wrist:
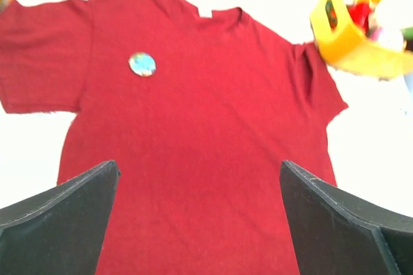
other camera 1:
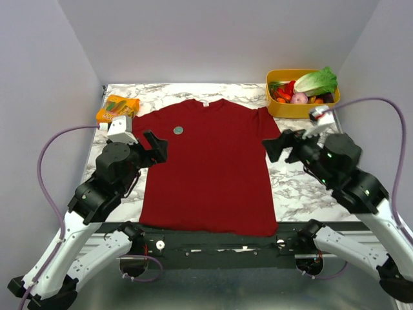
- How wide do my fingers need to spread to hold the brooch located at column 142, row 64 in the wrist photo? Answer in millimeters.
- About 45 mm
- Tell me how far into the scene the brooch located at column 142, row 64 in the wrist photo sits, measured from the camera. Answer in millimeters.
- About 496 mm
